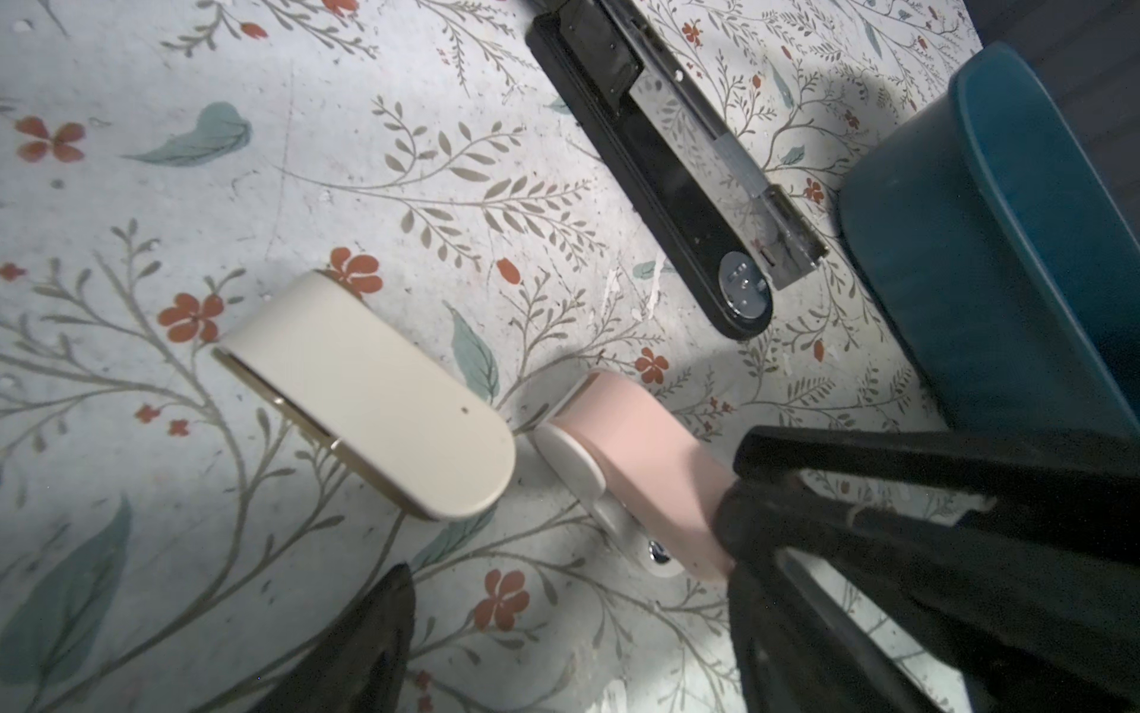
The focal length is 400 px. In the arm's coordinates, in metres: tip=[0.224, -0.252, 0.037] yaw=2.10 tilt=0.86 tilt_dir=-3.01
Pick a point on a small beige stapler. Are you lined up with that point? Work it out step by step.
Small beige stapler: pixel (398, 419)
Spot straight below the gripper: (529, 570)
Error right in the image ~ -0.041 m
Error up in the image ~ 0.033 m
Image right, in the arm's axes = (cos(yaw), sin(yaw)) = (cos(2.10), sin(2.10)) = (-0.505, 0.863)
Image up, in the arm's axes = (-sin(yaw), cos(yaw)) = (-0.863, -0.505)
Move = error right * image right + error up * image up = -0.041 * (-0.505, 0.863) + 0.033 * (-0.863, -0.505) = (-0.008, -0.052) m
Target = tip + move = (0.224, -0.252) + (-0.008, -0.052) = (0.216, -0.304) m
Length of the move = sqrt((-0.008)**2 + (-0.052)**2) = 0.053 m
Lined up (within 0.02 m)? 0.053 >= 0.02, so no
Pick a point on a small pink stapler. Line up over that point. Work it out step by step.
Small pink stapler: pixel (643, 476)
Spot straight below the gripper: (529, 570)
Error right in the image ~ 0.018 m
Error up in the image ~ 0.023 m
Image right, in the arm's axes = (cos(yaw), sin(yaw)) = (cos(2.10), sin(2.10)) = (-0.505, 0.863)
Image up, in the arm's axes = (-sin(yaw), cos(yaw)) = (-0.863, -0.505)
Move = error right * image right + error up * image up = 0.018 * (-0.505, 0.863) + 0.023 * (-0.863, -0.505) = (-0.029, 0.004) m
Target = tip + move = (0.224, -0.252) + (-0.029, 0.004) = (0.195, -0.248) m
Length of the move = sqrt((-0.029)**2 + 0.004**2) = 0.029 m
Already lined up (within 0.02 m)? 0.029 >= 0.02, so no
